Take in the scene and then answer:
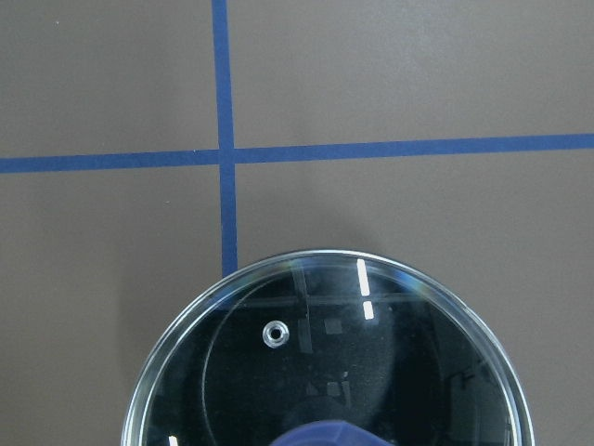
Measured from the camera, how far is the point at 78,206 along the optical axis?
0.28 m

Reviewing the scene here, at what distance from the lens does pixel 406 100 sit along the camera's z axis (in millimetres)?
287

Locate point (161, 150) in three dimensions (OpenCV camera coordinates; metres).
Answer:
(-0.090, -0.050, 0.286)

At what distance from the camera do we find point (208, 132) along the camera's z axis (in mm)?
287

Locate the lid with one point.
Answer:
[370,372]

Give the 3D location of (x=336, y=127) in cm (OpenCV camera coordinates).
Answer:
(2.6, -6.5, 28.6)

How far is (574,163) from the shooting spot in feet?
0.93

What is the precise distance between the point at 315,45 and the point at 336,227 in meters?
0.12

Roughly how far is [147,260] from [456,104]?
22.9cm

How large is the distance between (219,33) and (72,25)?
0.10m

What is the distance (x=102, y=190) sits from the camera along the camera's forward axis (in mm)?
285

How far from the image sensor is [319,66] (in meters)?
0.29

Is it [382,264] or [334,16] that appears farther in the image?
[334,16]

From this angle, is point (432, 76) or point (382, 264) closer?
point (382, 264)

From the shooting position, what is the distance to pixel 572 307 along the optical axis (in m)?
0.28

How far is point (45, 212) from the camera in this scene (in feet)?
0.93

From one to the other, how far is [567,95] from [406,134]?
0.11 m
